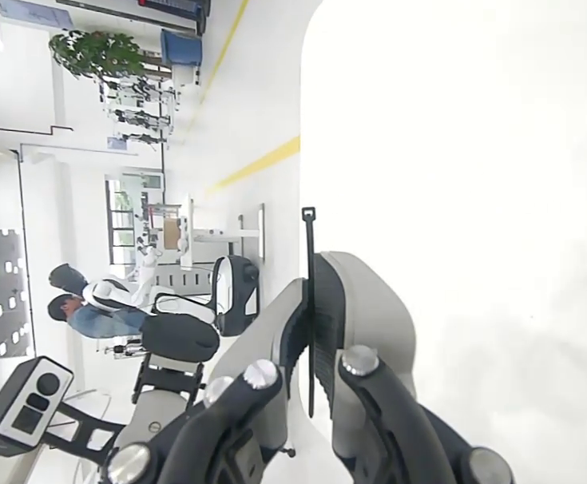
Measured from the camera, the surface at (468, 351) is 0.8 feet away.
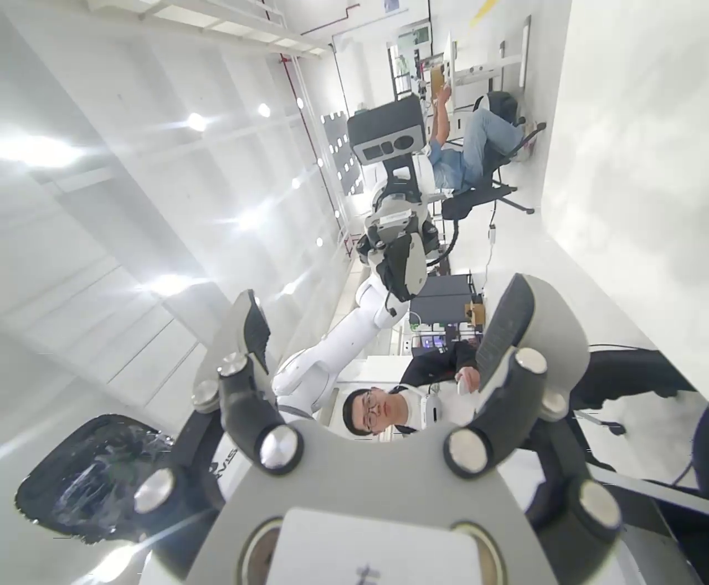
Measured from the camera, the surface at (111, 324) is 9.7 feet away.
